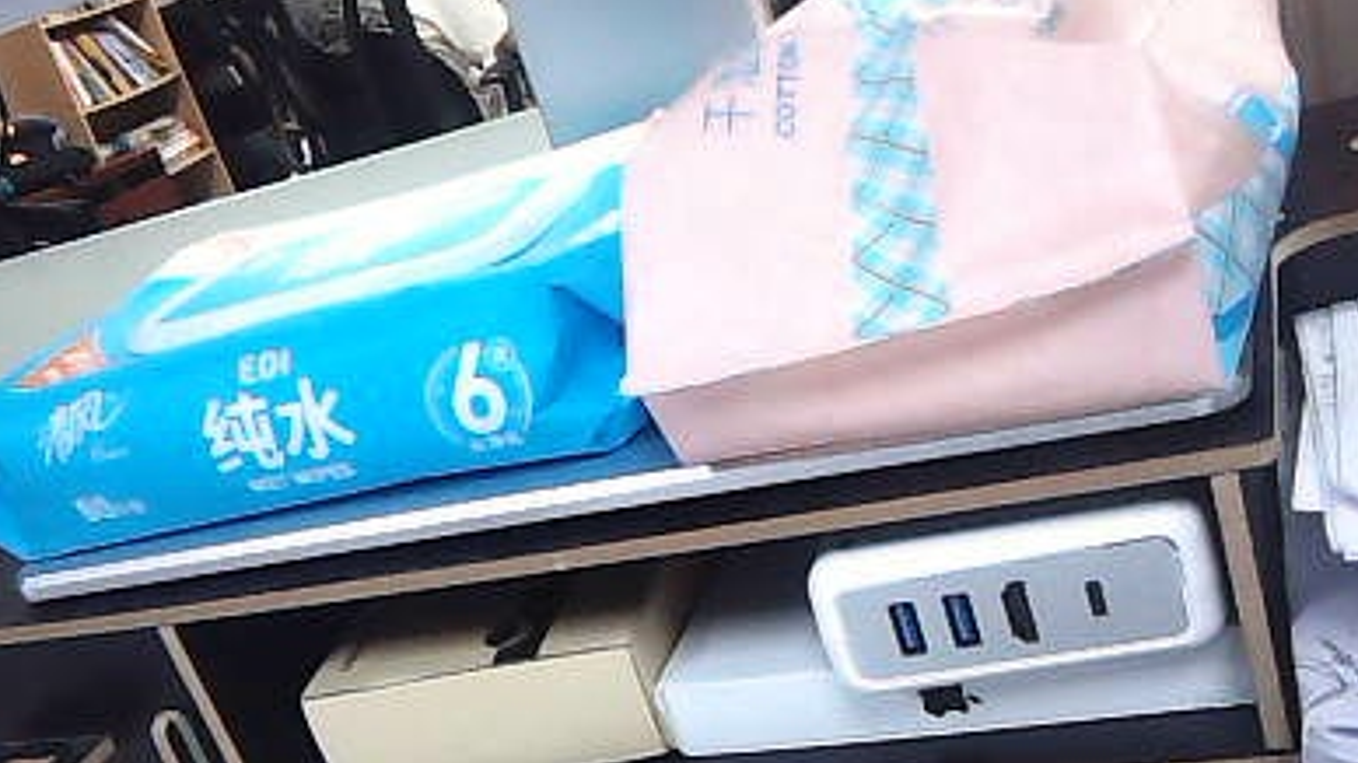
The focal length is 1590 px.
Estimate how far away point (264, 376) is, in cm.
35.7
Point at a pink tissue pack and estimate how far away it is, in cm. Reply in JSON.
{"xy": [960, 155], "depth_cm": 28.4}
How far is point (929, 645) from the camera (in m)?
0.321
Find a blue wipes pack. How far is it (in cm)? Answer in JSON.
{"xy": [278, 400], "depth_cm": 35.6}
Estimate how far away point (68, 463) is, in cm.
38.2
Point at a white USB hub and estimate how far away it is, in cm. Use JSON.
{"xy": [1013, 607], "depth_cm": 31.1}
